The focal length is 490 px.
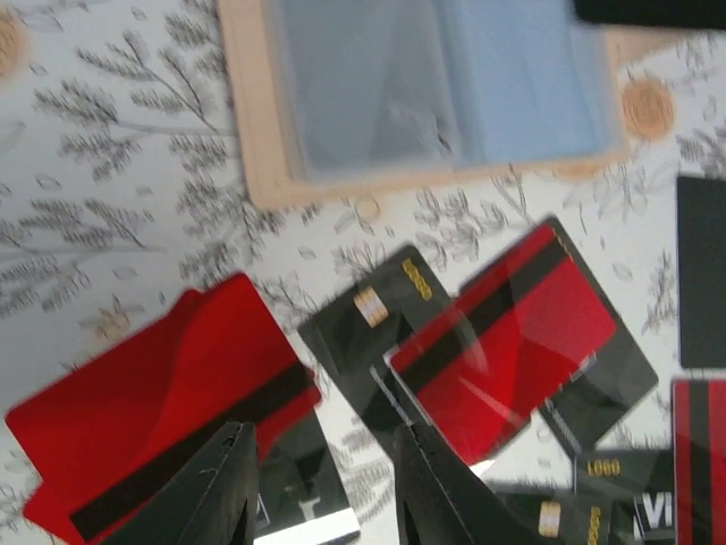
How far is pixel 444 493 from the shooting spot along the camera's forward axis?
6.6 centimetres

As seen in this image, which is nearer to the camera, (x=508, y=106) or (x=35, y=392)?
(x=35, y=392)

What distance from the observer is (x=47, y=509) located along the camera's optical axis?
0.461 ft

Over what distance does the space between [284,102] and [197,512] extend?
14.3 centimetres

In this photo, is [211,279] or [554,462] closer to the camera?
[211,279]

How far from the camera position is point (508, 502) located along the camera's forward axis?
0.19 m

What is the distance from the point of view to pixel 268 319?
0.17m

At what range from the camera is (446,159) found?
0.625 feet

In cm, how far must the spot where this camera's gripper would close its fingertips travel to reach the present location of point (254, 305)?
7.9

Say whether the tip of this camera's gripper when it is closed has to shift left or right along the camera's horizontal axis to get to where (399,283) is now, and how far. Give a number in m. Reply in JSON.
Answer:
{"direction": "right", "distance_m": 0.020}

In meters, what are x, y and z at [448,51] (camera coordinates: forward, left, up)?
(0.194, -0.033, 0.086)

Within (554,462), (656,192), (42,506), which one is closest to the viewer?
(42,506)

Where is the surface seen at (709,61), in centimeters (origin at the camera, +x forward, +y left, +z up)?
(23.5, -15.6, 9.6)

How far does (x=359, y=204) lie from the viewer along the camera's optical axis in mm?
179

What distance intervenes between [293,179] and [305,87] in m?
0.03

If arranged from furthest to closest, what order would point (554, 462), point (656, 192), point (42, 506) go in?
point (656, 192)
point (554, 462)
point (42, 506)

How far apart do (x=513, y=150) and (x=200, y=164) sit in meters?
0.12

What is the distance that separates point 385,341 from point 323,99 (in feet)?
0.29

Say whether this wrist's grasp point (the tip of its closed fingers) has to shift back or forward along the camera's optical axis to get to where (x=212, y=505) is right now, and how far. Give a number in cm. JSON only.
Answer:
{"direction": "back", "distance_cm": 2.7}

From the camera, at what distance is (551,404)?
198mm

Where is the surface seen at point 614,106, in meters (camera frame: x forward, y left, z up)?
(0.217, -0.106, 0.071)

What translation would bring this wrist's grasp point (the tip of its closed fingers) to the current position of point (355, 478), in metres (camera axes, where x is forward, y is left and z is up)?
(0.077, -0.004, -0.038)

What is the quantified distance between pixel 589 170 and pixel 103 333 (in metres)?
0.20

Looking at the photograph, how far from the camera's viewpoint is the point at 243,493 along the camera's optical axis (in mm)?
88

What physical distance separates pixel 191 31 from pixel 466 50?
105mm

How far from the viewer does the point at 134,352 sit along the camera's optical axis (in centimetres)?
15.1
